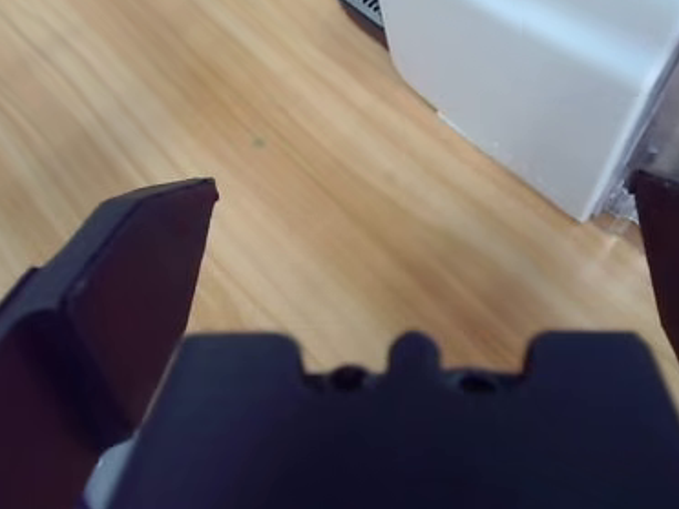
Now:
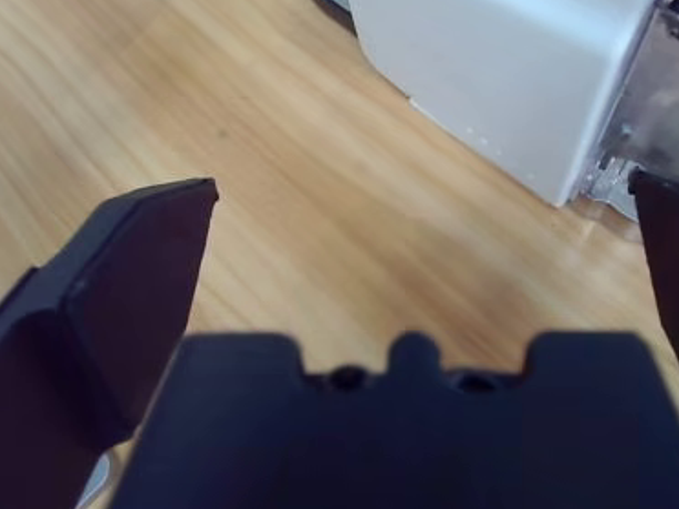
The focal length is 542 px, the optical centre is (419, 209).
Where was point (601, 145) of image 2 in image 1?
[626, 166]
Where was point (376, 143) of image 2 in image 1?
[405, 153]
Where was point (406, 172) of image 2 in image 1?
[433, 183]
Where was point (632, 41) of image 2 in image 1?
[661, 75]
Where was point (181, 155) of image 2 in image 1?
[218, 161]
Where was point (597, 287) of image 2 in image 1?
[615, 297]
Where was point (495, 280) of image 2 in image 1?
[518, 290]
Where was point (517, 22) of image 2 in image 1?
[549, 50]
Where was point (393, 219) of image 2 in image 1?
[420, 229]
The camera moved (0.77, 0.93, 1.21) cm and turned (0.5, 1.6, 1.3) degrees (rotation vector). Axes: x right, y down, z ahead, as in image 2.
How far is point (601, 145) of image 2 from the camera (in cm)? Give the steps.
Match in image 1: (626, 166)
Lens distortion: small
Without the rotation = (626, 166) rotated by (-0.5, -1.6, -1.3) degrees = (608, 167)
Disparity in y = 167 - 145 = 22 px
Pixels from centre = 167 - 209 = -42 px
Depth = (focal length * move down - pixels from centre * move ahead) / disparity = (542 * 0.93 - (-42) * 1.21) / 22 = (504.06 - (-50.82)) / 22 = 554.88 / 22 = 25.2 cm
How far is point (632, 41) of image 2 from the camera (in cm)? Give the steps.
Match in image 1: (661, 75)
Lens distortion: small
Without the rotation = (661, 75) rotated by (-0.5, -1.6, -1.3) degrees = (640, 76)
Disparity in y = 76 - 41 = 35 px
Pixels from centre = 76 - 209 = -133 px
Depth = (focal length * move down - pixels from centre * move ahead) / disparity = (542 * 0.93 - (-133) * 1.21) / 35 = (504.06 - (-160.93)) / 35 = 664.99 / 35 = 19.0 cm
